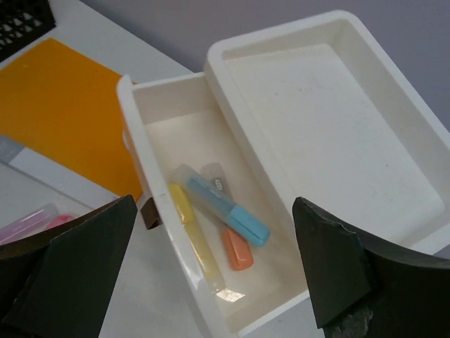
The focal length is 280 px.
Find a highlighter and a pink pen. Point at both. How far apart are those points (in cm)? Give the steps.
Highlighter: pixel (199, 243), depth ≈ 27.0 cm
Pink pen: pixel (16, 230), depth ≈ 38.9 cm
Offset in the image plane ≈ 27.3 cm
Depth offset = 38.9 - 27.0 = 11.9 cm
Straight-line distance = √(offset in the image plane² + depth offset²) = √(27.3² + 11.9²) = 29.8 cm
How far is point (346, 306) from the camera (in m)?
0.085
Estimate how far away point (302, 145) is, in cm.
27.8
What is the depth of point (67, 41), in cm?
55.1
